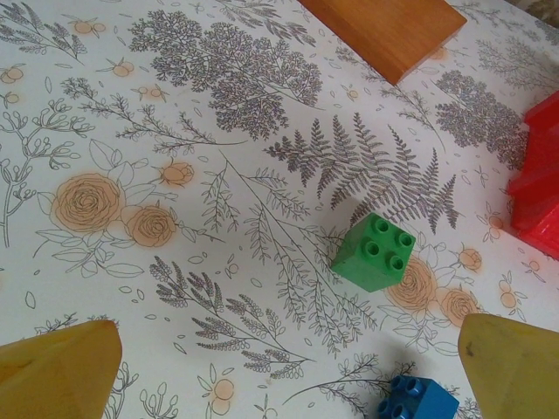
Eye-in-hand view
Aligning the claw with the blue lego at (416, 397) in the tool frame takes 7.0 cm right and 9.8 cm down.
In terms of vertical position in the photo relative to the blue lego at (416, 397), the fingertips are further up.
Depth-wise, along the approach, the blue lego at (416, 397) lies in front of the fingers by 5.0 cm.
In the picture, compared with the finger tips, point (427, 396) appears lower.
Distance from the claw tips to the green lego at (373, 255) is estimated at 10.8 cm.
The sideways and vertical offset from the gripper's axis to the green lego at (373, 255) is 4.8 cm right and 3.3 cm down.
